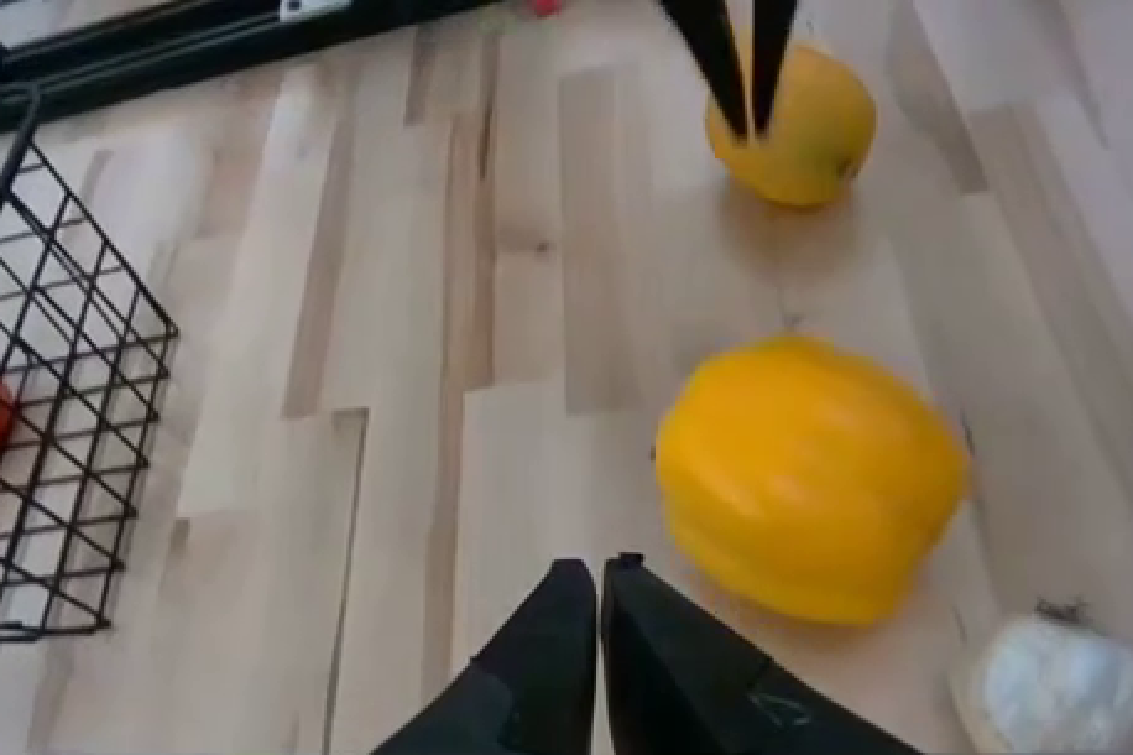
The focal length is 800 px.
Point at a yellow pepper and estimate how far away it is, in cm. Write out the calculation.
Pixel: (810, 459)
Endpoints: (677, 402), (925, 550)
Size in the image = sqrt((925 - 677)**2 + (550 - 402)**2) = 289 px
True size ~ 7.8 cm
Depth = focal length * true size / size in the image = 800 * 7.8 / 289 = 21.6 cm
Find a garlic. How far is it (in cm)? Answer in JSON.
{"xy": [1052, 691], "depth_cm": 19.3}
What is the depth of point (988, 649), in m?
0.206
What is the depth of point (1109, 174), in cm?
31.0
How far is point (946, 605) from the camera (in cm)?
24.9
